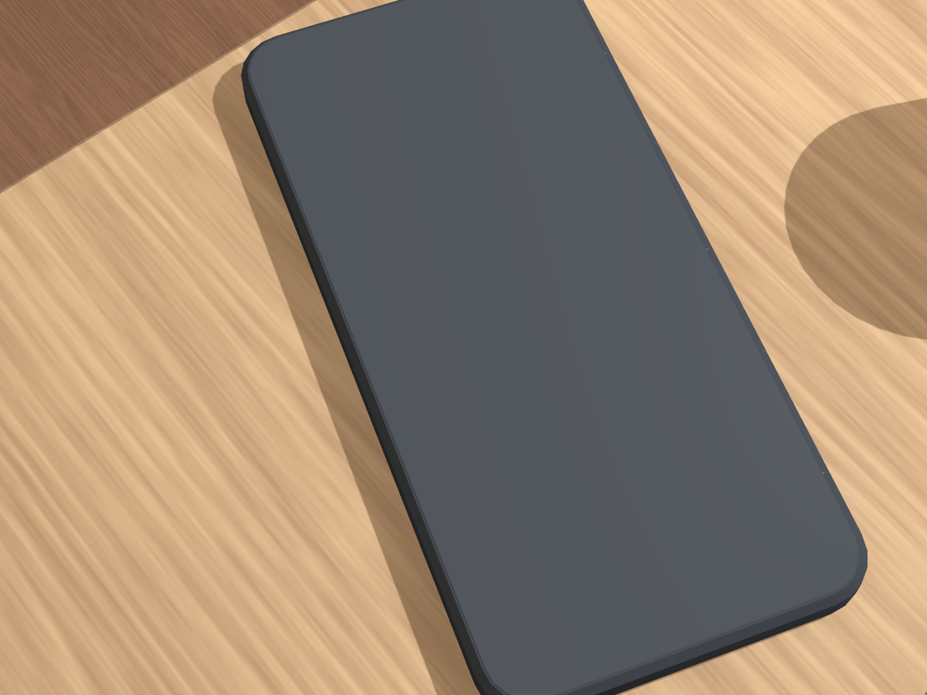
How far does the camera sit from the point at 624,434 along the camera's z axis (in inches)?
12.96

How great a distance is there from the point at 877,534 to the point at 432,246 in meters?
0.102

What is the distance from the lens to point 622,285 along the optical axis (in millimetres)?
344

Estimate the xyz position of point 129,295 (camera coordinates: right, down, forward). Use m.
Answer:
(-0.067, -0.010, 0.352)

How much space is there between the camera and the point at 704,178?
366 mm

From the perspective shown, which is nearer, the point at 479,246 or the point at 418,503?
the point at 418,503

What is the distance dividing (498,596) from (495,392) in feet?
0.134

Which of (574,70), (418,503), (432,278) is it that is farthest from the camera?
(574,70)

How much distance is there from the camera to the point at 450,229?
1.149 feet

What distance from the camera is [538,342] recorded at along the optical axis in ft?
1.110

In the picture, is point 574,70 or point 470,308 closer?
point 470,308

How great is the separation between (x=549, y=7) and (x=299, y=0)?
48.89 inches

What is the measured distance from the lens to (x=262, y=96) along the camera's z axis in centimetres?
36.5

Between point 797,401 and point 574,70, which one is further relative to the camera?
point 574,70

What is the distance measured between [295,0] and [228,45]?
0.078m

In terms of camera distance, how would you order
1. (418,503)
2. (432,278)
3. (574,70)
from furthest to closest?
(574,70) → (432,278) → (418,503)

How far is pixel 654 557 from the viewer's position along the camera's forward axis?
0.317 metres

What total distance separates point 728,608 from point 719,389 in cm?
4.4

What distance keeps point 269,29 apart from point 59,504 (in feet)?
0.387

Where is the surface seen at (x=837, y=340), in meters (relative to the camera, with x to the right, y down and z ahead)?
(0.075, -0.001, 0.348)

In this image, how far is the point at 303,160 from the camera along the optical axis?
0.358 meters

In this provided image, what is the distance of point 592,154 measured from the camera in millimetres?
359

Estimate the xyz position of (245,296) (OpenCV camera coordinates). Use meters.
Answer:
(-0.044, -0.010, 0.352)
